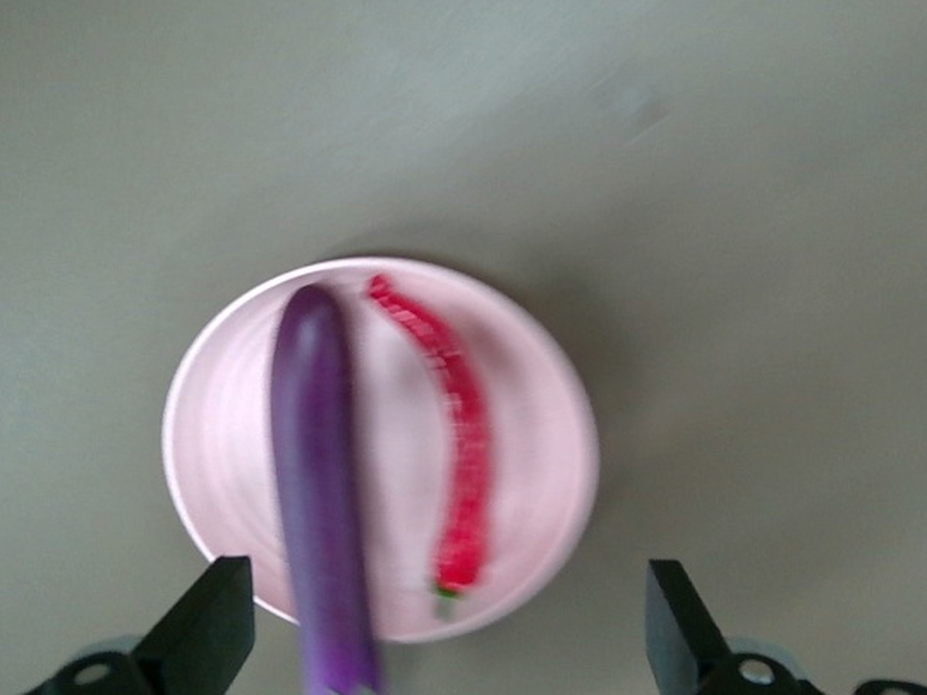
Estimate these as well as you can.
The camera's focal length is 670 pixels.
[request] Check whether the chili sits less than 20 cm away from the jaw tips.
a: Yes
b: No
[reply] a
[request] Distance, please: fingertips to the pink plate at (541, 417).
a: 3.5 cm
b: 7.3 cm
c: 15.4 cm
d: 32.2 cm
[reply] c
[request] Ignoring left-right and up-down, how far ahead of the fingers along the approach axis is the eggplant?
a: 2.9 cm
b: 11.8 cm
c: 4.6 cm
d: 7.4 cm
[reply] b
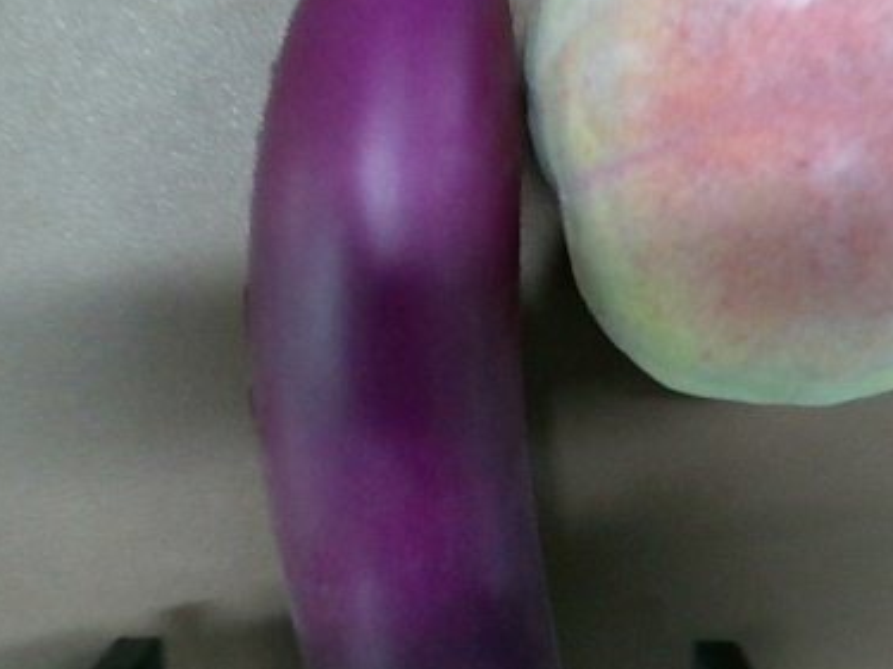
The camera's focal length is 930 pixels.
[request] Check whether the eggplant sits less than 9 cm away from the jaw tips.
a: Yes
b: No
[reply] a
